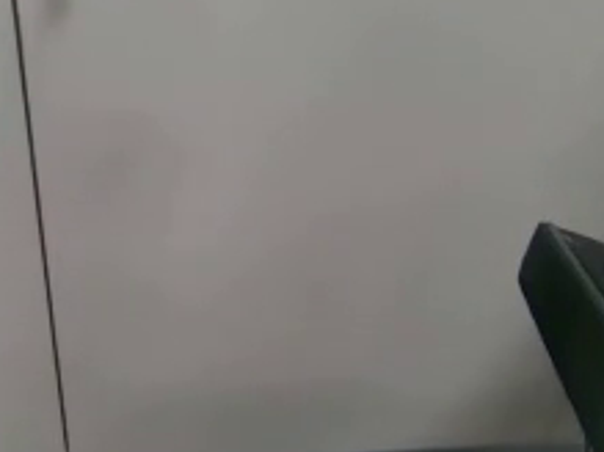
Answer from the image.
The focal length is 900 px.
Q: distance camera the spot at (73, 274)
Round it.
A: 56 centimeters
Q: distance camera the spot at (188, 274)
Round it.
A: 59 centimeters
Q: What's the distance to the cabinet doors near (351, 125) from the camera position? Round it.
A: 54 centimeters
